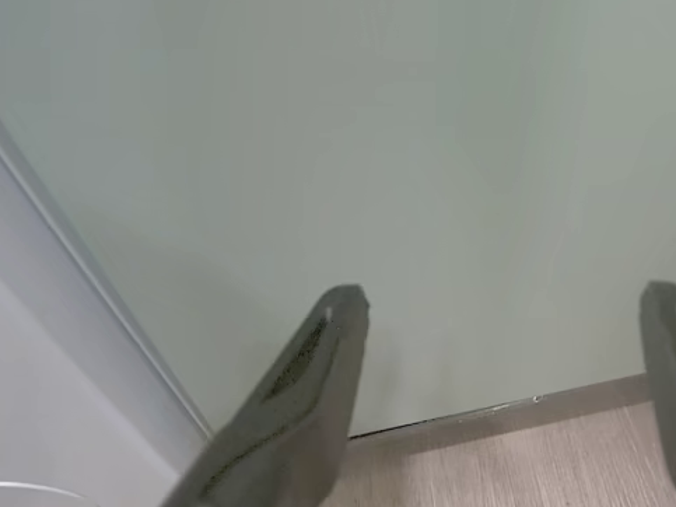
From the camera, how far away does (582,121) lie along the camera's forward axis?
305 millimetres

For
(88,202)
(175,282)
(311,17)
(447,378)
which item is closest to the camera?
(311,17)

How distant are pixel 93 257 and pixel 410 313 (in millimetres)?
162

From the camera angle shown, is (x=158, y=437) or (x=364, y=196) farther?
(x=158, y=437)

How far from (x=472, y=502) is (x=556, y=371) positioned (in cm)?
14.4

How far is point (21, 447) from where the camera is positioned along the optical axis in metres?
0.440

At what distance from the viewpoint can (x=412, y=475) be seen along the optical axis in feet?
1.839

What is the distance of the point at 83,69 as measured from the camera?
0.280 m

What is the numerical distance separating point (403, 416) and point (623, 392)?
8.58 inches

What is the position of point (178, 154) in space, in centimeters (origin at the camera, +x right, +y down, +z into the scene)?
(-6.4, -4.1, 31.0)

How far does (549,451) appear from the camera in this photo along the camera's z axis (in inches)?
21.40

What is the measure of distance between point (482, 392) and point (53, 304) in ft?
0.866

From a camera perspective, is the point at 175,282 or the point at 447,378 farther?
the point at 447,378

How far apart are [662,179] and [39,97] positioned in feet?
0.928

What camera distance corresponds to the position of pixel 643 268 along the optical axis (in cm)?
38.4

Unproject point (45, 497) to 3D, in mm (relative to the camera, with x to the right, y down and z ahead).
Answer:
(-182, 156, 486)

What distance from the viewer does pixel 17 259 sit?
0.339 metres

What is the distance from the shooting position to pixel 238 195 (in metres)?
0.327

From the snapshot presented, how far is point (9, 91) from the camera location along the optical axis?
28.6 centimetres

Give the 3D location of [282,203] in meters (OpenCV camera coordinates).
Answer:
(-0.024, -0.023, 0.332)

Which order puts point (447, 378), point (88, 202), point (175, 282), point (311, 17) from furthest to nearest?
1. point (447, 378)
2. point (175, 282)
3. point (88, 202)
4. point (311, 17)

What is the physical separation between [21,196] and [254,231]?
0.314ft

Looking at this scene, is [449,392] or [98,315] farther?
[449,392]
